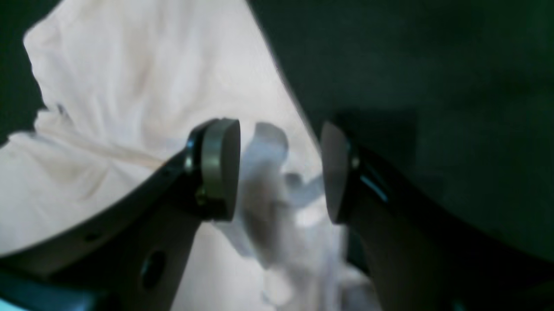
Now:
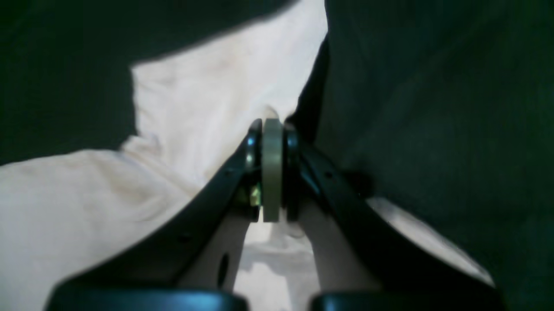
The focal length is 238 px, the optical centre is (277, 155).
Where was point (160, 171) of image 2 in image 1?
[76, 143]
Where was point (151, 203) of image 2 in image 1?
[80, 178]
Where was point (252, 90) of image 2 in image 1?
[138, 24]
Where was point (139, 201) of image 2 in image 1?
[68, 178]
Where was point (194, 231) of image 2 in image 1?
on the gripper
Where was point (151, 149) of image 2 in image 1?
[60, 120]
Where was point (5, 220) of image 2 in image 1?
out of view
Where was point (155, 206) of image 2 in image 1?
[85, 181]
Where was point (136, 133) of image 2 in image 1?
[41, 106]
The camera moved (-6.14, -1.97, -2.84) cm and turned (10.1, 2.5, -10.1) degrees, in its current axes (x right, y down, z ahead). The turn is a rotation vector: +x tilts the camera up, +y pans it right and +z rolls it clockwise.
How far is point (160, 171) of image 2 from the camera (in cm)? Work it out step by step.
Match in image 1: (76, 143)
Lens distortion: small
Corrected for the turn = (76, 143) rotated by (-10.1, -2.5, 10.1) degrees = (61, 148)
Parallax in x = 61 − 160 = -99 px
Pixels from centre = 61 − 277 = -216 px
Depth = (focal length × move right − pixels from centre × move ahead) / parallax = (238 × (-6.14) − (-216) × (-2.84)) / (-99) = (-1461.32 − 613.44) / (-99) = -2074.76 / (-99) = 21.0 cm
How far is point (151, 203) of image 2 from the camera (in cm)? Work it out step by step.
Match in image 1: (80, 178)
Lens distortion: small
Corrected for the turn = (80, 178) rotated by (-10.1, -2.5, 10.1) degrees = (53, 184)
Parallax in x = 53 − 151 = -98 px
Pixels from centre = 53 − 277 = -224 px
Depth = (focal length × move right − pixels from centre × move ahead) / parallax = (238 × (-6.14) − (-224) × (-2.84)) / (-98) = (-1461.32 − 636.16) / (-98) = -2097.48 / (-98) = 21.4 cm
